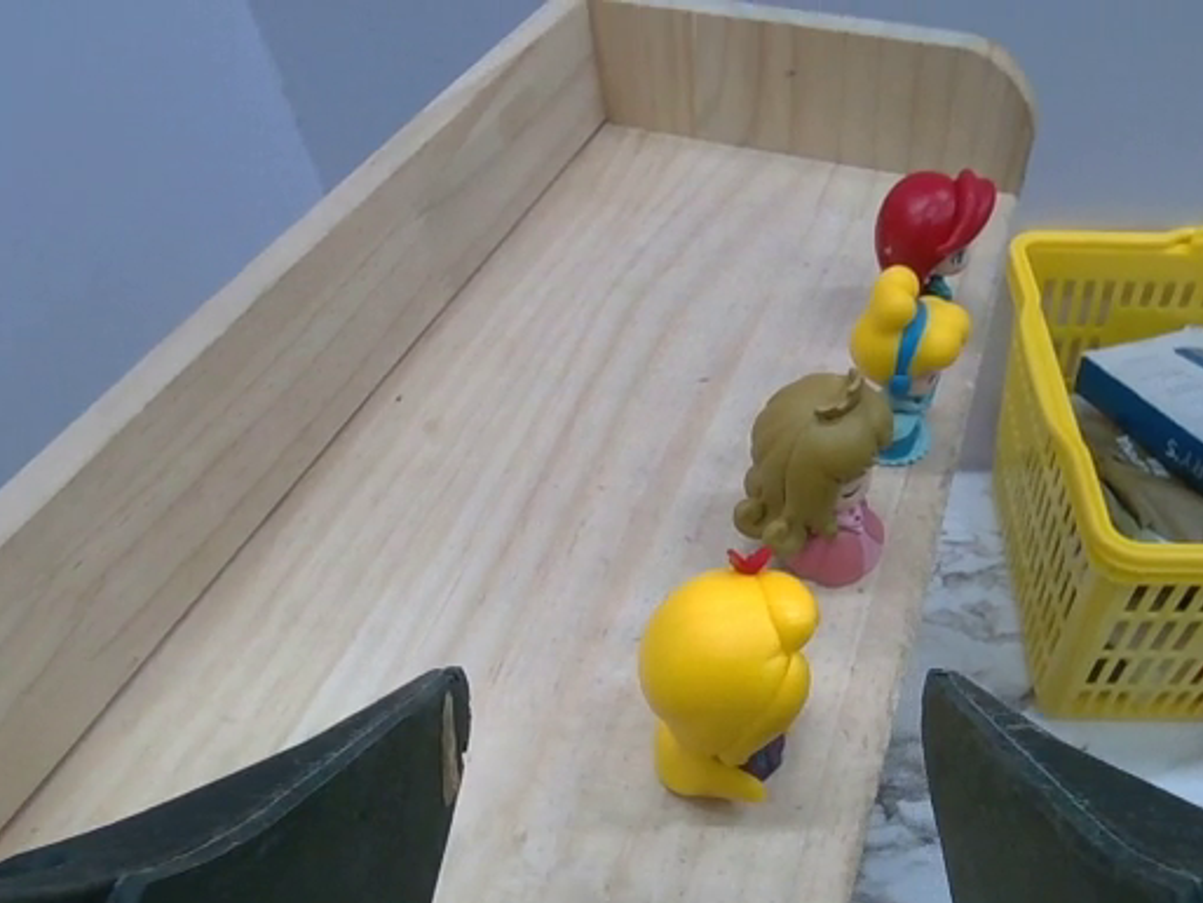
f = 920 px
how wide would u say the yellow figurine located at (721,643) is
roughly 0.034 metres
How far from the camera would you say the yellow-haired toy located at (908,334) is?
roughly 0.248 metres
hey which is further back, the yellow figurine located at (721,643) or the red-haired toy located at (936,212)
the red-haired toy
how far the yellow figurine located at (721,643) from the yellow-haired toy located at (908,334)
roughly 0.116 metres
